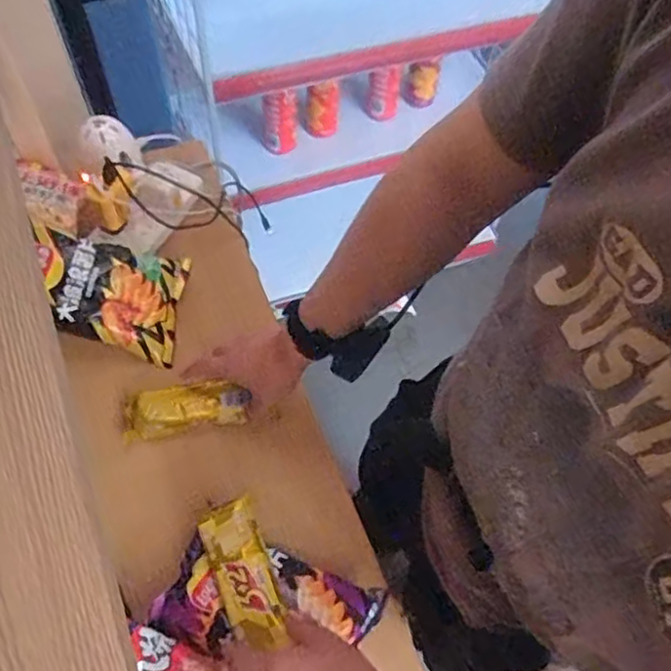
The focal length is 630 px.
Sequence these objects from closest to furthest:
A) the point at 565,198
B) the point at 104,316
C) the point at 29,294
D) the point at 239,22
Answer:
the point at 565,198, the point at 29,294, the point at 104,316, the point at 239,22

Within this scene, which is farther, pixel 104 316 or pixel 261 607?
pixel 104 316

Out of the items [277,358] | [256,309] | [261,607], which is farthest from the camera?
[256,309]

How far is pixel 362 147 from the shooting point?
134.6 cm

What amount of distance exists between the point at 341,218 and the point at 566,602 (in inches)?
43.22

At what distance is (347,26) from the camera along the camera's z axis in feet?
4.193

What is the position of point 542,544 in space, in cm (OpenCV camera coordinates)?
(11.0, 11.2, 33.7)

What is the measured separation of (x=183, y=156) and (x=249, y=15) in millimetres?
465

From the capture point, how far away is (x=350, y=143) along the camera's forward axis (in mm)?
1314

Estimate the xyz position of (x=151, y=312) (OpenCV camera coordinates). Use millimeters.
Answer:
(-214, -27, 736)

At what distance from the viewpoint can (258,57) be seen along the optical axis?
1.236 metres

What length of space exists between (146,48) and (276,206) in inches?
16.13

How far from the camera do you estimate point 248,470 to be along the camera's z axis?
0.695 m

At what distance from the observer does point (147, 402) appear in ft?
2.268

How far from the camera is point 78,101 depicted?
148.4 cm

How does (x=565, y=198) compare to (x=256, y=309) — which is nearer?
(x=565, y=198)

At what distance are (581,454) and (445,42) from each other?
0.922 meters

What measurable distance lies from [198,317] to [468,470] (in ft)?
1.891

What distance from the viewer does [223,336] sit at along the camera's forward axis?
903 mm

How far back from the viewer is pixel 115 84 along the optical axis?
49.78 inches

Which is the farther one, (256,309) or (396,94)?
(396,94)

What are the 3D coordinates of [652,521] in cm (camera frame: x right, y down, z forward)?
(14.6, 8.5, 29.1)

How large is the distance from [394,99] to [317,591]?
1019 millimetres
